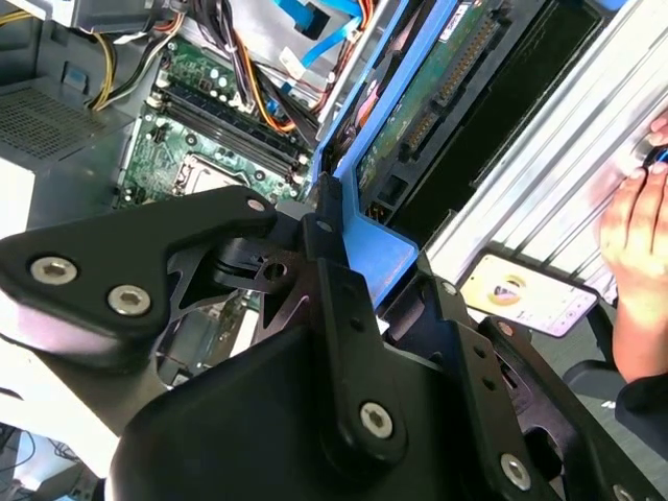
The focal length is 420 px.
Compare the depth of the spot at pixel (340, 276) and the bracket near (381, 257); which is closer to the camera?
The spot at pixel (340, 276).

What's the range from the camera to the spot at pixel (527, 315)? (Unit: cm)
50.2 centimeters.

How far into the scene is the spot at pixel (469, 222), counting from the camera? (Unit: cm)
45.5 centimeters.

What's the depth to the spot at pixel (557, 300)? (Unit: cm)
48.9 centimeters.

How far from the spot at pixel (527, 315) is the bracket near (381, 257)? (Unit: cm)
43.7 centimeters.

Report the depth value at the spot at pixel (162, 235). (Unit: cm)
8.6 centimeters.

